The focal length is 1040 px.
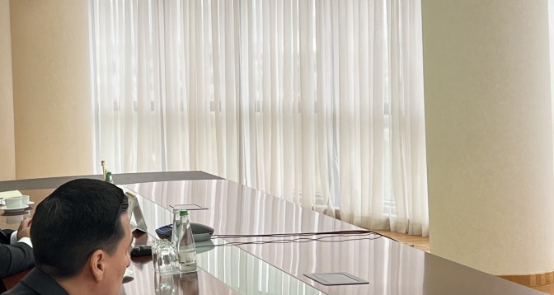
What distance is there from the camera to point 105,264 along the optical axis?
1.92m

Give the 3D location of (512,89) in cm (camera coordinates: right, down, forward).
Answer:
(145, -36, 642)

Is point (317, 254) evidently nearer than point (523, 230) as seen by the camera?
Yes

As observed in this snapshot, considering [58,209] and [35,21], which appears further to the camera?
[35,21]

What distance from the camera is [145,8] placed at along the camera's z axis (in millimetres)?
10422

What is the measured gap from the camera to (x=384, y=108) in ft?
28.4

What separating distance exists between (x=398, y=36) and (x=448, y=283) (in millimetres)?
5393

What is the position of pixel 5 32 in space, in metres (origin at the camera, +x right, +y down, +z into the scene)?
(-2.76, -1.16, 10.72)

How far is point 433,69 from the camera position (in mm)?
6621

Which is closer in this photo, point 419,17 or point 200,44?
point 419,17

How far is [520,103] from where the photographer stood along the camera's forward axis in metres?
6.44

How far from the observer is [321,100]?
9.12 meters

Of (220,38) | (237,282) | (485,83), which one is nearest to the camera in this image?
(237,282)

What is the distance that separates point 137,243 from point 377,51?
195 inches

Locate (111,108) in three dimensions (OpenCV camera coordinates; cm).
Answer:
(-168, -40, 1069)

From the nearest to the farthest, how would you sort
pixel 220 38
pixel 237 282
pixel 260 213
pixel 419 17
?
pixel 237 282 → pixel 260 213 → pixel 419 17 → pixel 220 38

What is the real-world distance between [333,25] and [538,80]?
9.40 feet

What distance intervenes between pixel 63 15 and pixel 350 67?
2.63m

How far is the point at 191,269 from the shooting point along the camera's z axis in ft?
11.4

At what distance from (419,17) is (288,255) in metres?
4.87

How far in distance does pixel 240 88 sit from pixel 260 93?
0.25 m

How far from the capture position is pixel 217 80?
32.7 ft

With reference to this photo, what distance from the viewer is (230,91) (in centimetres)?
991
